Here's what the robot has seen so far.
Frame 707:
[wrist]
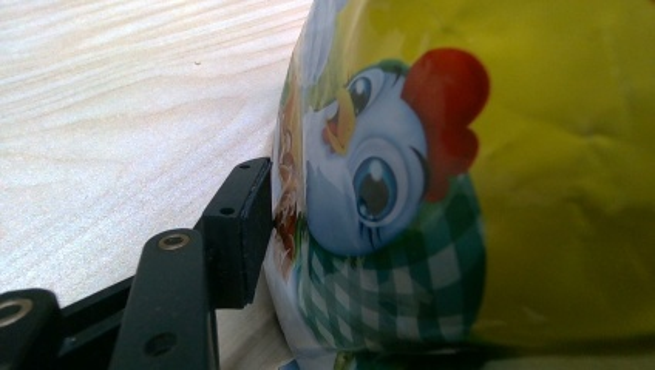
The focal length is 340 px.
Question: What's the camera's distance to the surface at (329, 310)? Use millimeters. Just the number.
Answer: 72

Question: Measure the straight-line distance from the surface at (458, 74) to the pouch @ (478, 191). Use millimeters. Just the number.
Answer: 17

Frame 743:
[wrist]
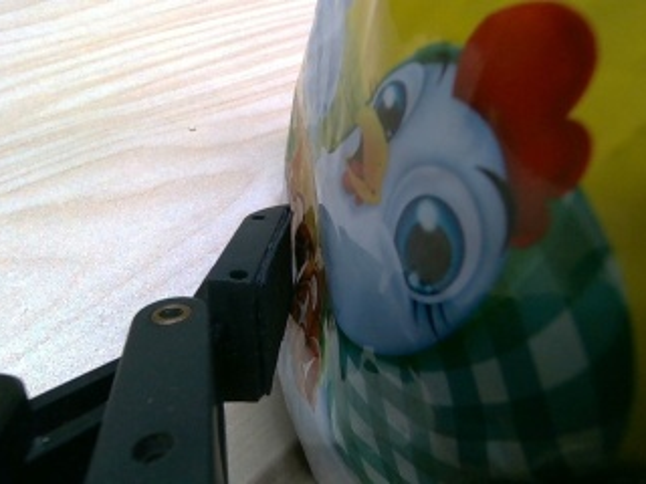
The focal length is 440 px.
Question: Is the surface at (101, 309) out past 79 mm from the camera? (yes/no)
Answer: Yes.

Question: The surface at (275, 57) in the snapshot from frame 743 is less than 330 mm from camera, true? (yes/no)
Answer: Yes.

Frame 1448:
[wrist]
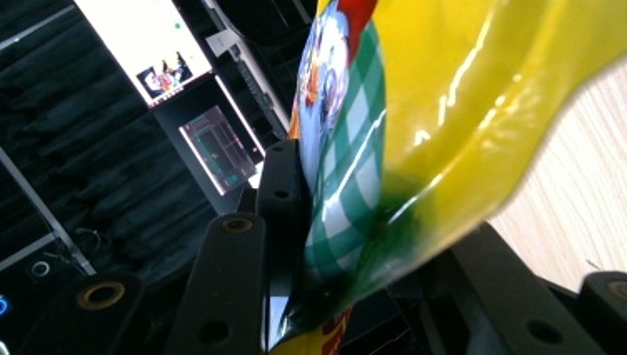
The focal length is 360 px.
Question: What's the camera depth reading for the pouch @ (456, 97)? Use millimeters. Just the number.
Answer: 51

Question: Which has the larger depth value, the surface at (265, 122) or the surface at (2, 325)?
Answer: surface at (2, 325)

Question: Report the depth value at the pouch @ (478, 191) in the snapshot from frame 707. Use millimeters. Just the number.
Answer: 46

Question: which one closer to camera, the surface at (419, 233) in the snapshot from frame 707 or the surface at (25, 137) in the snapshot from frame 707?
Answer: surface at (419, 233) in the snapshot from frame 707

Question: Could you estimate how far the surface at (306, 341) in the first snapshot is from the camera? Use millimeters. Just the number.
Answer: 86

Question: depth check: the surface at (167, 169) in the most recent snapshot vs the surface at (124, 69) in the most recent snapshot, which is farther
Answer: surface at (167, 169) in the most recent snapshot

